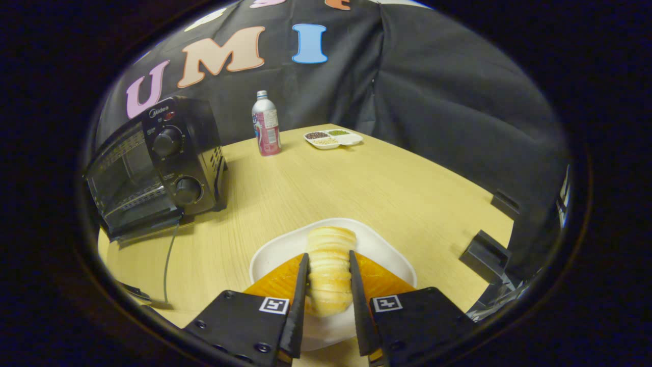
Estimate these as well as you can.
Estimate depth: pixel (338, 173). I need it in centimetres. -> I'd say 32.4 cm.
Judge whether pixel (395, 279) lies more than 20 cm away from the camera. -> No.
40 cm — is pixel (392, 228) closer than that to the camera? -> Yes.
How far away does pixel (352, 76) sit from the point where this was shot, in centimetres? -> Close to 63.7 cm.
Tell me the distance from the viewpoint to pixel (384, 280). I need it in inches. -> About 3.5 in.
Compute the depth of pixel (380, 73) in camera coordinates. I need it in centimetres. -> Depth: 62.4 cm.
